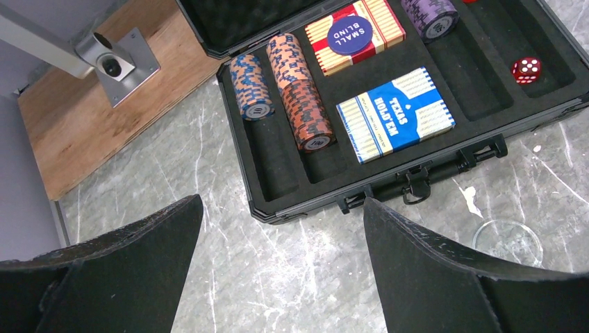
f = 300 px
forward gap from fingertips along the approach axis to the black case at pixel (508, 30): 217 mm
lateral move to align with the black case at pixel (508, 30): 219 mm to the right
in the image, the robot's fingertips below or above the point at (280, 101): below
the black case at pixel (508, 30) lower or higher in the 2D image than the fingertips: higher
